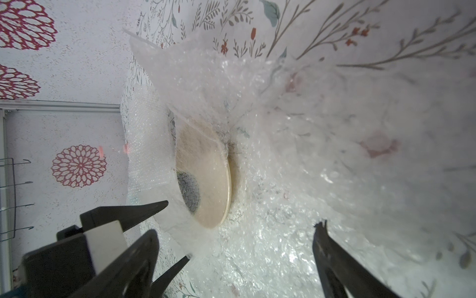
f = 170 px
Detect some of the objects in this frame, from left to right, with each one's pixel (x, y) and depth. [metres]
- beige oval plate: [204, 178]; 0.258 m
- clear bubble wrap: [386, 158]; 0.104 m

